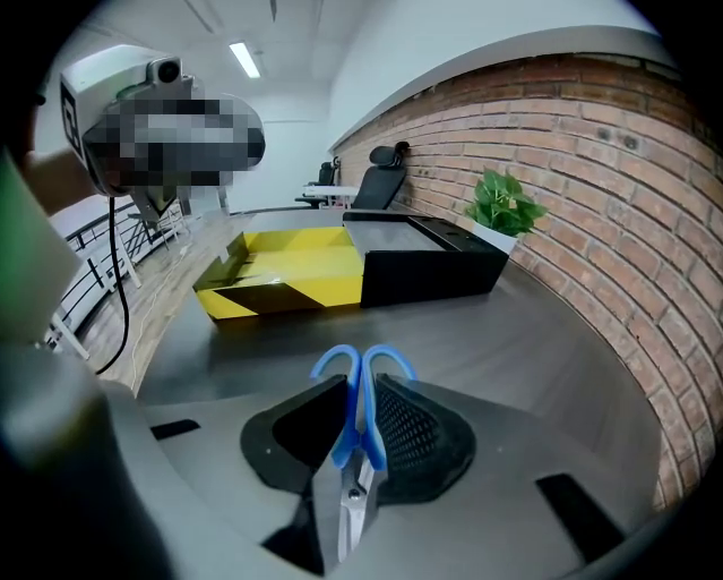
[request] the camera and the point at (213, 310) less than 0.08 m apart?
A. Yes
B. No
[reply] B
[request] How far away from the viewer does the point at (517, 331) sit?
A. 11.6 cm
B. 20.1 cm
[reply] B
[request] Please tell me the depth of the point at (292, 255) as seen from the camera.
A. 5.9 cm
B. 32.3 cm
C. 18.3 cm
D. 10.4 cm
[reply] B
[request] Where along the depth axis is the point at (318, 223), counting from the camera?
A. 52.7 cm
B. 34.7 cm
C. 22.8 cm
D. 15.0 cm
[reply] A
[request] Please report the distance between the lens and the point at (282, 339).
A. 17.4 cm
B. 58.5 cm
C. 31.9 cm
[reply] A
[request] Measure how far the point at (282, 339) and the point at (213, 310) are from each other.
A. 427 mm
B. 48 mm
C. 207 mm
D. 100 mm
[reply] D
